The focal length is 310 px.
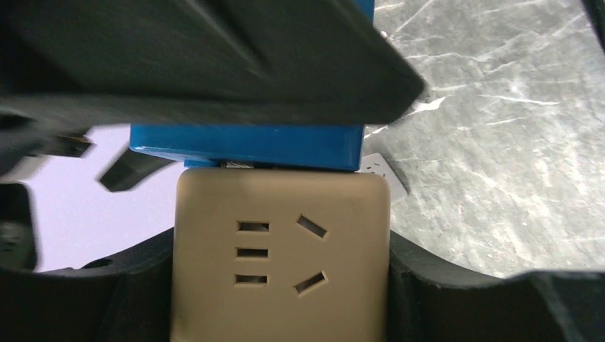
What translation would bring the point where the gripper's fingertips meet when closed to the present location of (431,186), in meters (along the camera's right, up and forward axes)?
(0.136, 0.004, 0.157)

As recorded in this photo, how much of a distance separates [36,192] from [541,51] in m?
0.750

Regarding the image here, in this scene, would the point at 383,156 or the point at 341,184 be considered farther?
the point at 383,156

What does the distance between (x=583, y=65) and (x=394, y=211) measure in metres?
0.203

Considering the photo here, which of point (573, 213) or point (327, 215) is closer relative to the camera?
point (327, 215)

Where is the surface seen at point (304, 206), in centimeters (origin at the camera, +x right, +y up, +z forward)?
(0.1, -0.8, 7.6)

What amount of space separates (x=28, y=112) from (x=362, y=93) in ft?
0.207

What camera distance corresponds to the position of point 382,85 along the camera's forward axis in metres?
0.064

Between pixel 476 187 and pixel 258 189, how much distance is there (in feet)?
0.853

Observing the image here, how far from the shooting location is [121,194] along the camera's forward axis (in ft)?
2.099

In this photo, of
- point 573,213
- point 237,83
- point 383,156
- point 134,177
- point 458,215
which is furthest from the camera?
point 383,156

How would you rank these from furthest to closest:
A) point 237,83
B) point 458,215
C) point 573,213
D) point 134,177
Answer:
point 458,215, point 573,213, point 134,177, point 237,83

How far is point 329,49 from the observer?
6.1 cm

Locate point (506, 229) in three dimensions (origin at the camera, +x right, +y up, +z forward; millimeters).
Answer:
(177, -48, 263)

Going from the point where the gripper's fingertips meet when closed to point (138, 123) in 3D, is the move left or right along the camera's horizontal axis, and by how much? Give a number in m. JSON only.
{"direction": "left", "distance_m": 0.027}

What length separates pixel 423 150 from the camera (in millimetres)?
305

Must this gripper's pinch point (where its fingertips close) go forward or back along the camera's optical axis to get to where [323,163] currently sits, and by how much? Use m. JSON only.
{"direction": "back", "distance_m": 0.071}

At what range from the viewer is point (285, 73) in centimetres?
6.1

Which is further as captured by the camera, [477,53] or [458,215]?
[458,215]

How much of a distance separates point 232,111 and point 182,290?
3.8cm

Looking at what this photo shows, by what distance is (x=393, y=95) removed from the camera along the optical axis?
0.215 ft

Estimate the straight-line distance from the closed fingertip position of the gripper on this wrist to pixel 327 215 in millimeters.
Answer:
74

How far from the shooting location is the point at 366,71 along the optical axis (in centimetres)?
6.3

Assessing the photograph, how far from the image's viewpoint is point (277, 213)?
0.076 meters

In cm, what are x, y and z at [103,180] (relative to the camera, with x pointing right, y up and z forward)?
(-9.7, -0.4, 15.0)

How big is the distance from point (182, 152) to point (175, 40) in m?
0.030

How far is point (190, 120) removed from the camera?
61 mm
